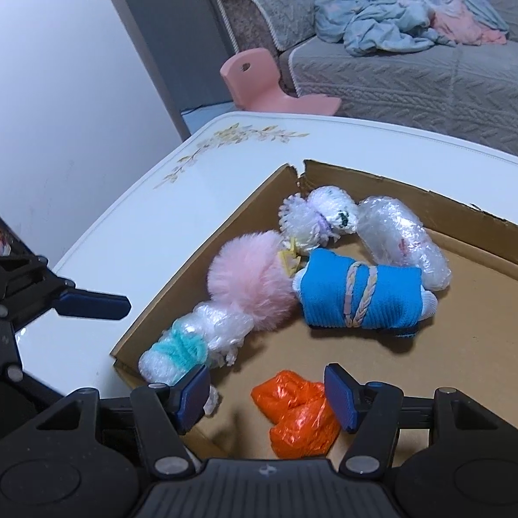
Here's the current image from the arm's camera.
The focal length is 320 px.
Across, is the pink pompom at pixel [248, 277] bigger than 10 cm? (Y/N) N
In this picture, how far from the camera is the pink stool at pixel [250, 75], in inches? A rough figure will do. Approximately 34 in
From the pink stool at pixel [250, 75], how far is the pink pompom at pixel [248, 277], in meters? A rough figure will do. Approximately 0.97 m
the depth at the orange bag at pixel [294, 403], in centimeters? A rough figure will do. Approximately 17 cm
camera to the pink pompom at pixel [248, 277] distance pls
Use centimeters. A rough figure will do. Approximately 21 cm
